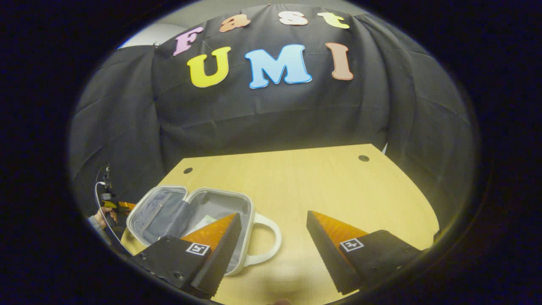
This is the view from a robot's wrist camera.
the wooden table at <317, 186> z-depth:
0.426 m
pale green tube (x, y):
not visible
